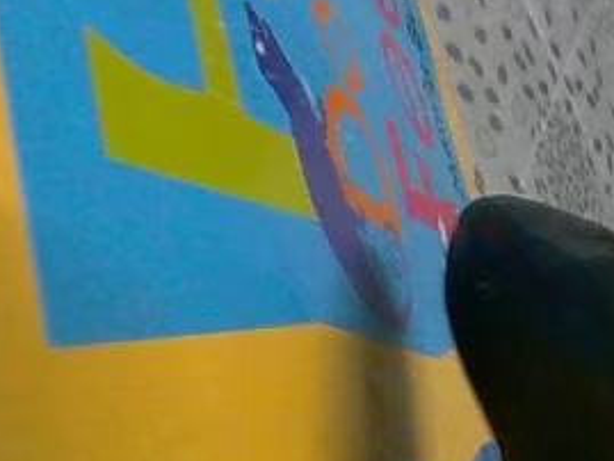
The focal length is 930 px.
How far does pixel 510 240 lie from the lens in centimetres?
8.8

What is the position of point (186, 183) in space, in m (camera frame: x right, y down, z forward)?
(-0.010, -0.004, 0.078)

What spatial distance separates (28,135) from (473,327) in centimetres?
4.5

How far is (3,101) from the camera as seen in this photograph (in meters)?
0.06

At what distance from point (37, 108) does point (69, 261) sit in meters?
0.01

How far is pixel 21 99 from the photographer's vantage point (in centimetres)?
6.3

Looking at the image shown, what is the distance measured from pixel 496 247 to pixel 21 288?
0.151 ft

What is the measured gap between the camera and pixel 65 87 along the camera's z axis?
0.07 metres

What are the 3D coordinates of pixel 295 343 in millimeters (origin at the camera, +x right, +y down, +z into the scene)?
(-1, 11, 88)

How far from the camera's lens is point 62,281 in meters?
0.06

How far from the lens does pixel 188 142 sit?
0.08m

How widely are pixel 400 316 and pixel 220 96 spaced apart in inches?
1.67

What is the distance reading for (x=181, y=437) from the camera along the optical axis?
6.8cm

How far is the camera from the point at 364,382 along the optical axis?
0.330 feet

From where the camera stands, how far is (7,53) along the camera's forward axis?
63mm

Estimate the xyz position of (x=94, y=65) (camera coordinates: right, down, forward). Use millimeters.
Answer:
(-17, -13, 71)

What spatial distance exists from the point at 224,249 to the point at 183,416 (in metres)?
0.02
